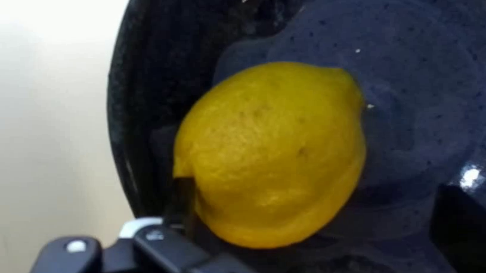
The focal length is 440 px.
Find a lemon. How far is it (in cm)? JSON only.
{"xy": [271, 140], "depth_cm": 14.5}
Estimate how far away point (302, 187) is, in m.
0.151
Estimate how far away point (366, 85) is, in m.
0.188
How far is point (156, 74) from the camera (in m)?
0.172
